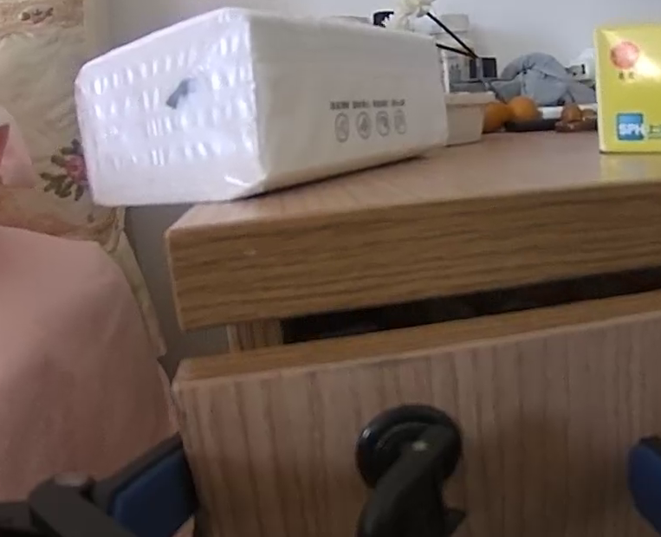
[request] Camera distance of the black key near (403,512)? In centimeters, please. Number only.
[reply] 10.8
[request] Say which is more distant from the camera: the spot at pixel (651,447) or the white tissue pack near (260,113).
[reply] white tissue pack near (260,113)
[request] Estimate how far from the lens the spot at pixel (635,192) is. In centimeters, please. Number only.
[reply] 15.3
